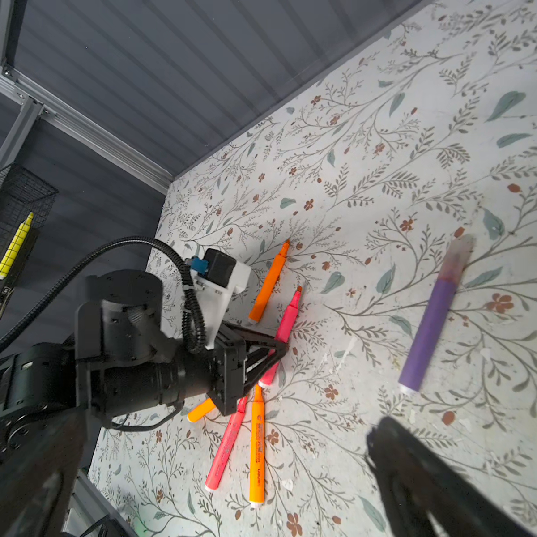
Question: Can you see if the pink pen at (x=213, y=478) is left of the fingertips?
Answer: yes

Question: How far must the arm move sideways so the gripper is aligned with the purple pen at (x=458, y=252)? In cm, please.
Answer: Looks like 21 cm to the right.

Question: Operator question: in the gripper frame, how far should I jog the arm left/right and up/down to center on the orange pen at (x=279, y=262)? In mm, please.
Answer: The alignment correction needed for the orange pen at (x=279, y=262) in the gripper's own frame is 78 mm to the right and 102 mm down.

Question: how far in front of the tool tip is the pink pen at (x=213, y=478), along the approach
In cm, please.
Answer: Looks like 16 cm.

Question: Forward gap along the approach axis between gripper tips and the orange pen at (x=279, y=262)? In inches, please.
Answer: 12 in from the fingertips.

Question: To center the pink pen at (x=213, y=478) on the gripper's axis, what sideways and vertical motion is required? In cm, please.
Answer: The alignment correction needed for the pink pen at (x=213, y=478) in the gripper's own frame is 1 cm to the left and 30 cm down.

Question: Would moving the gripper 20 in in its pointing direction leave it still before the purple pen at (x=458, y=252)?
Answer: no

